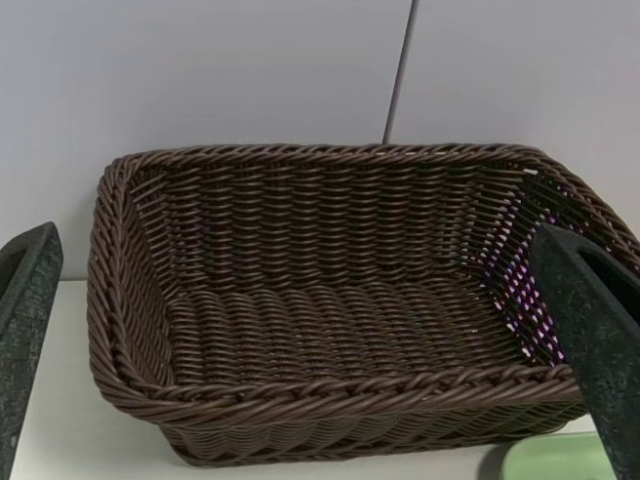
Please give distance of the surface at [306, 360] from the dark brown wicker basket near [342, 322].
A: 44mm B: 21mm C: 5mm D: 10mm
A
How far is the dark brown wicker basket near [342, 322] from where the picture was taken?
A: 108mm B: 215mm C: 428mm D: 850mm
C
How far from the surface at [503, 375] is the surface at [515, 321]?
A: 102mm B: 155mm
B
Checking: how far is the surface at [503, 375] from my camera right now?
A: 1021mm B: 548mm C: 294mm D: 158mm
C
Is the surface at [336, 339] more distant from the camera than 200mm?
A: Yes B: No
A
